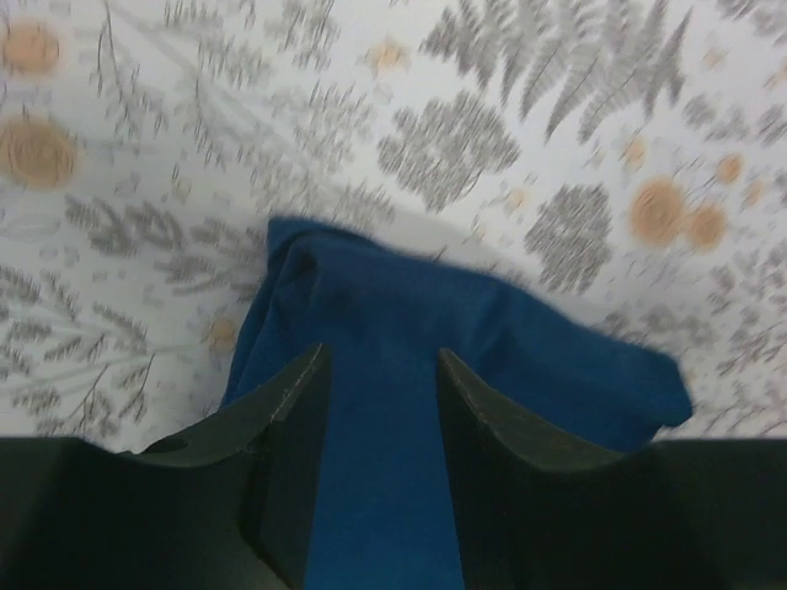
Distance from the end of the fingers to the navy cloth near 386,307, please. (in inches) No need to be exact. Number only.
2
